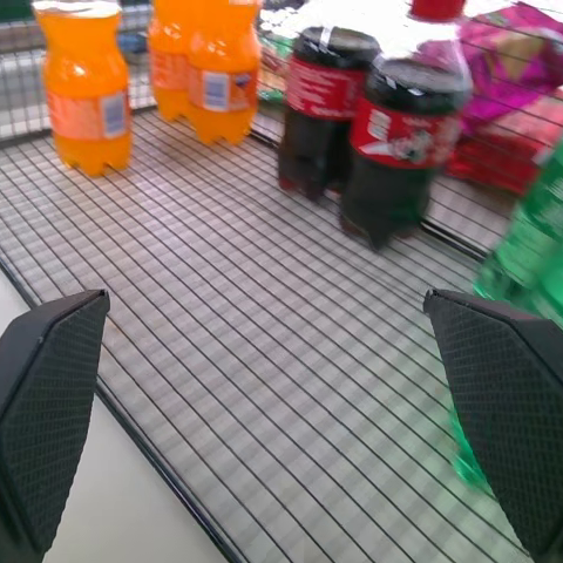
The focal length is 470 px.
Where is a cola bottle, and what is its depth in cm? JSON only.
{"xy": [418, 90], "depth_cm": 25.0}
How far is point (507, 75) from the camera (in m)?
0.371
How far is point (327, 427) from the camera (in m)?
0.222
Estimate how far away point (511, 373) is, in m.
0.071
